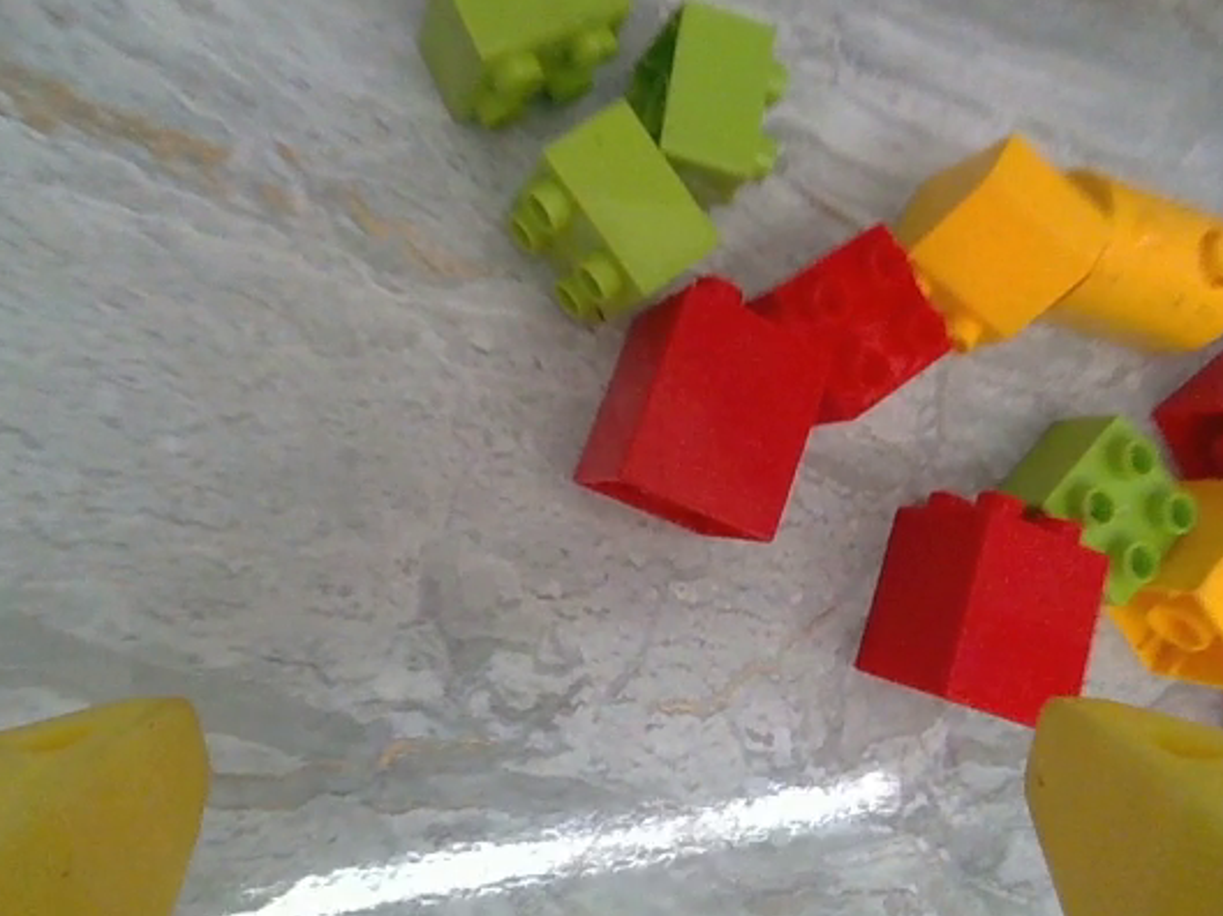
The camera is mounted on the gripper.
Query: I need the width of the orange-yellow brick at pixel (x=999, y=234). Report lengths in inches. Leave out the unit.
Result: 1.5
